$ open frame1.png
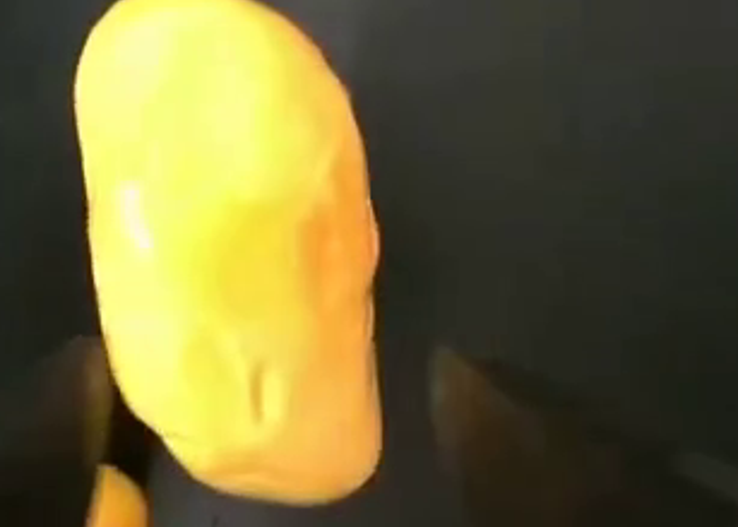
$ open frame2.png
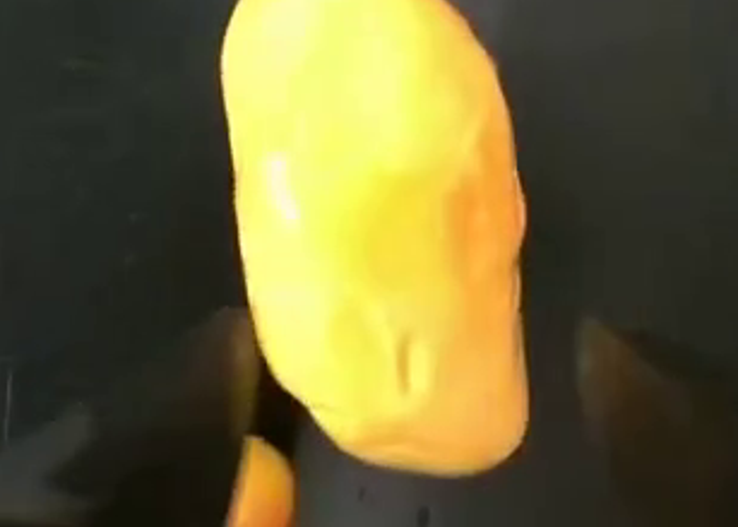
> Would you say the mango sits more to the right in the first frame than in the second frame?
no
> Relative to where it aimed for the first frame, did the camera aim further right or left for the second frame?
left
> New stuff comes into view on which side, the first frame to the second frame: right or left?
left
